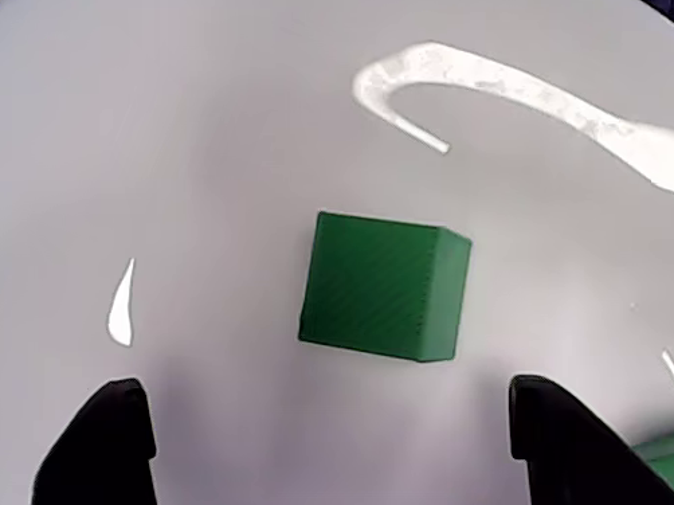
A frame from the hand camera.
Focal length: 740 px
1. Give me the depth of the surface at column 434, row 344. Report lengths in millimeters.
About 117 mm
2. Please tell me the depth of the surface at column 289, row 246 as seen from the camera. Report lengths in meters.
About 0.137 m
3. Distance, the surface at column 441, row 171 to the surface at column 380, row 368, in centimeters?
About 3.6 cm
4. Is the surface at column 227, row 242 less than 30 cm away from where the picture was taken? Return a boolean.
True
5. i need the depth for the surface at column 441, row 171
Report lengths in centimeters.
About 12.9 cm
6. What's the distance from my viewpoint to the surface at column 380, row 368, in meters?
About 0.128 m
